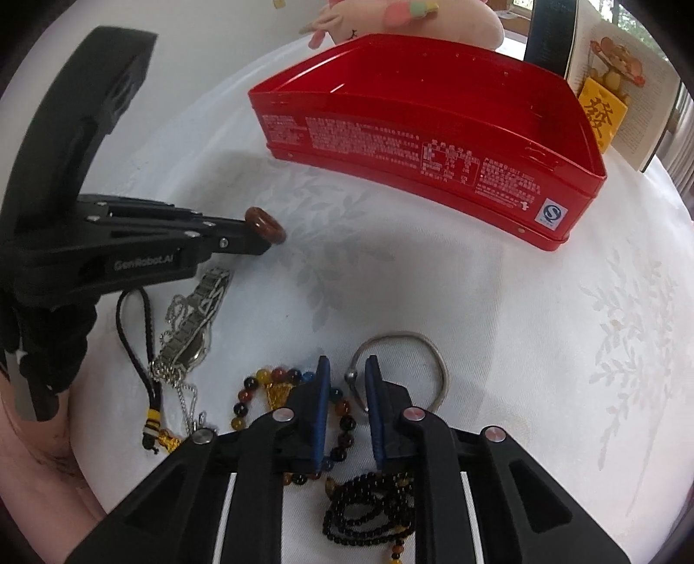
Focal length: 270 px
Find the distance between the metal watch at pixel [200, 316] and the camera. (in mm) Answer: 146
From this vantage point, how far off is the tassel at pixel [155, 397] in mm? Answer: 131
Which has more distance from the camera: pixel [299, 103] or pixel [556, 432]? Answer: pixel [299, 103]
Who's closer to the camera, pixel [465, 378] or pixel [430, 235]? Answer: pixel [465, 378]
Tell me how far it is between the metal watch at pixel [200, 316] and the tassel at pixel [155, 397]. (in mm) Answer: 65
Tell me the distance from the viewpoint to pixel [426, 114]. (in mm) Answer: 110
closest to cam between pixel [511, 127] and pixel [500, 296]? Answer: pixel [500, 296]
